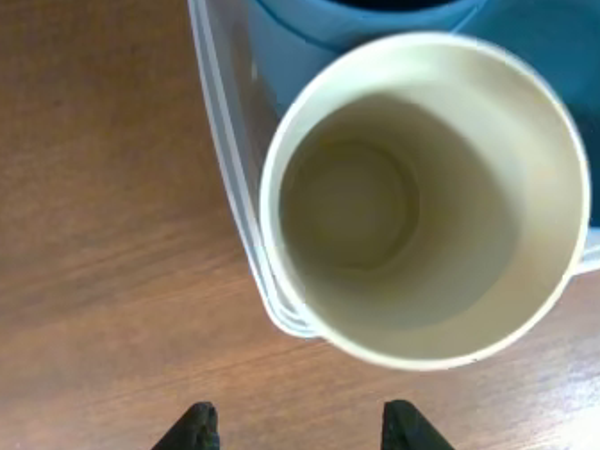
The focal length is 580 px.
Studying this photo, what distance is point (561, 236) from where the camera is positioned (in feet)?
0.540

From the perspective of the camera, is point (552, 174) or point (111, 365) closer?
point (552, 174)

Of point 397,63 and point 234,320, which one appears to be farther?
point 234,320

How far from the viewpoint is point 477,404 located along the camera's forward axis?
0.369 metres

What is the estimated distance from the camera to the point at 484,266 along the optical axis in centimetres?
20.0

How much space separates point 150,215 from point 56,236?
0.059 metres

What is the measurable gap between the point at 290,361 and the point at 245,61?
185 millimetres

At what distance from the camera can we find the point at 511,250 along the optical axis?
0.188 m

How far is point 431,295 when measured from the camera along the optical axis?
0.218 metres

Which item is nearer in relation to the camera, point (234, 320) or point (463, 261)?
point (463, 261)

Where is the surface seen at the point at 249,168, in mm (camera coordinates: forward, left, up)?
(275, 24, 26)

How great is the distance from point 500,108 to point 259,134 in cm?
13.4

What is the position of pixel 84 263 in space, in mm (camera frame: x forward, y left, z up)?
(357, 132, -24)

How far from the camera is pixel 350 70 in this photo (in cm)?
16.3

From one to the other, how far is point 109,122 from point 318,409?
220 mm

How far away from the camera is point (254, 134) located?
0.281 meters

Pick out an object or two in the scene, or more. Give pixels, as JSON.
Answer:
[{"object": "cream cup", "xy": [422, 197]}]

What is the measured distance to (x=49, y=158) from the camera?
35.4cm
